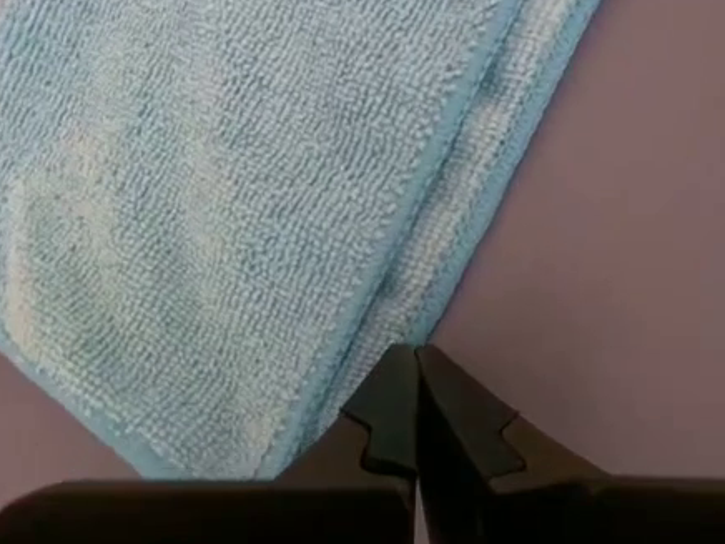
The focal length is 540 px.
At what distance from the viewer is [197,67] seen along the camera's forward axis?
0.129 m

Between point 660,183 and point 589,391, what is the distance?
0.149 feet

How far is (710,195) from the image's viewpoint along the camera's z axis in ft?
0.358

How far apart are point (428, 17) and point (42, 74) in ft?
0.324

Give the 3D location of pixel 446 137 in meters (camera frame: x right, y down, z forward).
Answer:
(0.018, -0.029, 0.116)

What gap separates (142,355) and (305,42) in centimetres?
8.4

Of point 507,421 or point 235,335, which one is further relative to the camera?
point 235,335

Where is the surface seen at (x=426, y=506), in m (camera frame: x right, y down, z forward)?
(0.011, 0.039, 0.089)

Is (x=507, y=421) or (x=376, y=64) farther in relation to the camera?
(x=376, y=64)

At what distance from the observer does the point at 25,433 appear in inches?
5.89

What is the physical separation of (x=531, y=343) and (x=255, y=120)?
79mm

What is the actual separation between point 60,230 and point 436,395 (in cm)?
10.7

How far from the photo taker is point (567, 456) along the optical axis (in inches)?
2.52

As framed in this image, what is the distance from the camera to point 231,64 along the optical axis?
0.416ft

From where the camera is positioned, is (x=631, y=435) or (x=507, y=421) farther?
(x=631, y=435)

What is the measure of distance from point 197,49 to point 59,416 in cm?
10.5

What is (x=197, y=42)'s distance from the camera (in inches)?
5.09

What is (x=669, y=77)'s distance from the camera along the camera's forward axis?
115mm

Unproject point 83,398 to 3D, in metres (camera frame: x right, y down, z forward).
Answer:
(-0.069, 0.031, 0.132)

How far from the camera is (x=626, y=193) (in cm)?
11.4

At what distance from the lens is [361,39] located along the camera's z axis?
12.1 centimetres
